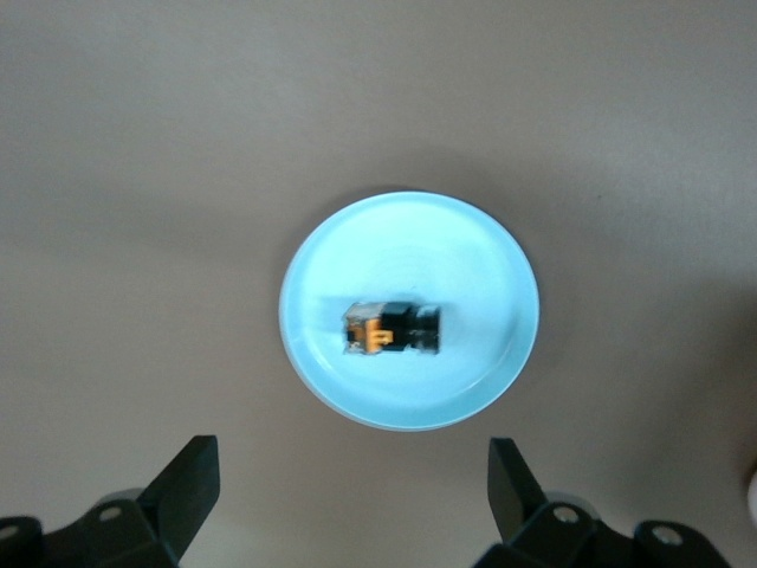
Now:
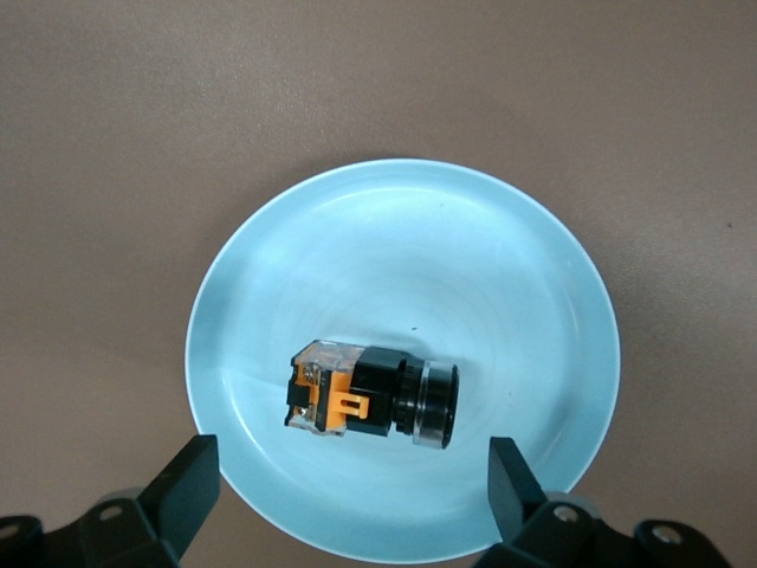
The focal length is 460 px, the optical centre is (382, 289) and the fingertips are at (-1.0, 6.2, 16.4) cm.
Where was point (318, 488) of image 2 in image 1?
[369, 390]
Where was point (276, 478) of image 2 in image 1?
[344, 385]
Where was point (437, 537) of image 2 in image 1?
[441, 411]
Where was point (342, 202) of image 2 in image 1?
[361, 219]
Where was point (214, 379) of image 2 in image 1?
[299, 335]
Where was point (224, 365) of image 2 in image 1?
[303, 326]
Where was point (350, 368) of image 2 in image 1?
[379, 316]
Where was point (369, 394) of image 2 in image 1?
[392, 329]
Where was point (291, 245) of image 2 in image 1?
[333, 248]
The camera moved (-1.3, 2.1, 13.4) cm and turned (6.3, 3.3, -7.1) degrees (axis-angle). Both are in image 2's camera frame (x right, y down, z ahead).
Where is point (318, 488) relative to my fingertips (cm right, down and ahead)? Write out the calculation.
Match in image 1: (369, 390)
Lens distortion: small
Corrected for the turn = (369, 390) rotated by (-6.3, -3.3, 7.1) degrees = (326, 441)
Disparity in y = 441 - 488 = -47 px
Pixels from centre = 441 - 289 = 152 px
Depth = (focal length × move down - pixels from centre × move ahead) / disparity = (460 × 2.1 - 152 × 13.4) / (-47) = (966 - 2036.8) / (-47) = -1070.8 / (-47) = 22.8 cm
Right of the camera = (x - centre x) × depth / focal length = (318 - 382) × 22.8 / 460 = -3.2 cm
Down from the camera = (y - centre y) × depth / focal length = (488 - 289) × 22.8 / 460 = 9.9 cm
Offset = (right, down, depth) - fingertips = (-3.2, 9.9, 22.8) - (-1.0, 6.2, 16.4) = (-2.2, 3.7, 6.4) cm
Is that point where the fingertips would close? no
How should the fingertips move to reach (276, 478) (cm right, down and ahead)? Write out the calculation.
Match in image 1: (344, 385)
Lens distortion: small
Corrected for the turn = (344, 385) rotated by (-6.3, -3.3, 7.1) degrees = (300, 433)
Disparity in y = 433 - 478 = -45 px
Pixels from centre = 433 - 289 = 144 px
Depth = (focal length × move down - pixels from centre × move ahead) / disparity = (460 × 2.1 - 144 × 13.4) / (-45) = (966 - 1929.6) / (-45) = -963.6 / (-45) = 21.4 cm
Right of the camera = (x - centre x) × depth / focal length = (276 - 382) × 21.4 / 460 = -4.9 cm
Down from the camera = (y - centre y) × depth / focal length = (478 - 289) × 21.4 / 460 = 8.8 cm
Offset = (right, down, depth) - fingertips = (-4.9, 8.8, 21.4) - (-1.0, 6.2, 16.4) = (-3.9, 2.6, 5.0) cm
Is that point where the fingertips would close? no
